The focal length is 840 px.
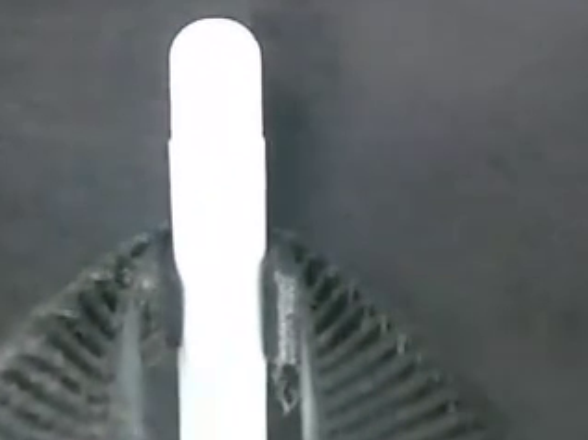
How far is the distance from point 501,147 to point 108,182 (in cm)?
6.0

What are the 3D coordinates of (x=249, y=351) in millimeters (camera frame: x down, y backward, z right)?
(19, -122, -6)

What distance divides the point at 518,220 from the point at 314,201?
31 mm

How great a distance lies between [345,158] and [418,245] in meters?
0.018

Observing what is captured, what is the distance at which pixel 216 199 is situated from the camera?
11.5 cm

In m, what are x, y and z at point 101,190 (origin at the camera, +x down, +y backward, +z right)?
(-0.005, -0.128, -0.030)

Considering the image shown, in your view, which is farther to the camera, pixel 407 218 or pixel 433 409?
pixel 407 218

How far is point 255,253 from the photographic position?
0.119 metres

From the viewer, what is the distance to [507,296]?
0.134m

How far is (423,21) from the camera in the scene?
12.1cm

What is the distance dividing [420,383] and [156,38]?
2.41 inches

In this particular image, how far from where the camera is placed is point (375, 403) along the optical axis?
9.6 centimetres

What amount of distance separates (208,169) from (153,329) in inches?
0.89

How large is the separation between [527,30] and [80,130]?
0.068 meters

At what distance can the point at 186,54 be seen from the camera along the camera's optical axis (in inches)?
4.52

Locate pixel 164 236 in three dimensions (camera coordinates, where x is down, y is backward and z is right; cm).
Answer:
(0.2, -12.1, -1.9)

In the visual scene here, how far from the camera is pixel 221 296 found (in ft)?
0.390

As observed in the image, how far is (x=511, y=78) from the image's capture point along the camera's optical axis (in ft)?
0.407

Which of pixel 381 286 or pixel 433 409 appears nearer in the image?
pixel 433 409

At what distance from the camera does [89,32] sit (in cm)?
12.0
